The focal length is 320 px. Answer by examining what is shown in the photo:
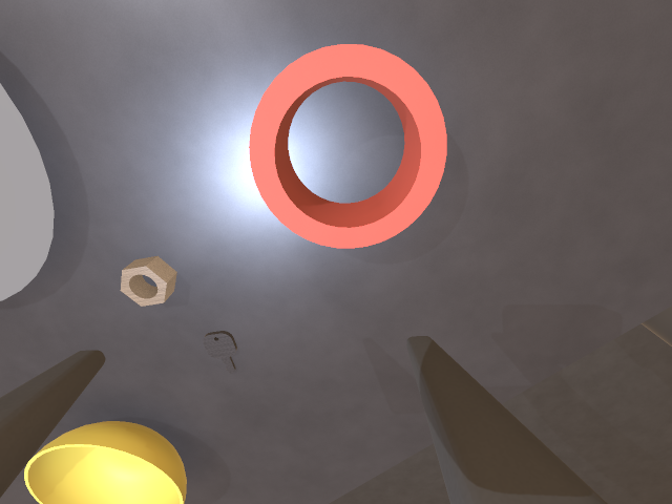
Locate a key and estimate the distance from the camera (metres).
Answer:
(222, 348), 0.282 metres

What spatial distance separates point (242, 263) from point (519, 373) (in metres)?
0.26

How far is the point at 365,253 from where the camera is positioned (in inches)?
9.65

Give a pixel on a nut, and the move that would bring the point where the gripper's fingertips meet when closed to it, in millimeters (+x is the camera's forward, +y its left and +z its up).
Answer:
(145, 289), offset (159, 125, -1)

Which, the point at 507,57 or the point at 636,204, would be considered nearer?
the point at 507,57

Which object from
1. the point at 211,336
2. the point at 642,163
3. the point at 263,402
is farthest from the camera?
the point at 263,402

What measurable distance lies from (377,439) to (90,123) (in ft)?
1.19

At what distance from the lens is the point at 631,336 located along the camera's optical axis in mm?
1070

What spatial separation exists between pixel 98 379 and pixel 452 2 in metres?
0.41

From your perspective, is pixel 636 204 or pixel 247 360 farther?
pixel 247 360

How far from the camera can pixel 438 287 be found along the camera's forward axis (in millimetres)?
257

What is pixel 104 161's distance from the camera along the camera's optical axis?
0.22m

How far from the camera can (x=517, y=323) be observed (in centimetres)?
27.1

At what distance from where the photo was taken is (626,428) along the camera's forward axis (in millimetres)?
1260

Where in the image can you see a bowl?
[107, 467]

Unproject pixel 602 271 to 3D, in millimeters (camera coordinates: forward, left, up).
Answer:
(249, -204, -15)

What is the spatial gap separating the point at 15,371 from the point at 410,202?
0.39 metres

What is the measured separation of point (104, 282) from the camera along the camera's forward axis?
10.21 inches

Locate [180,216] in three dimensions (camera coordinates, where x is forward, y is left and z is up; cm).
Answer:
(23.5, 11.3, 2.5)

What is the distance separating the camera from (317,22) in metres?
0.18
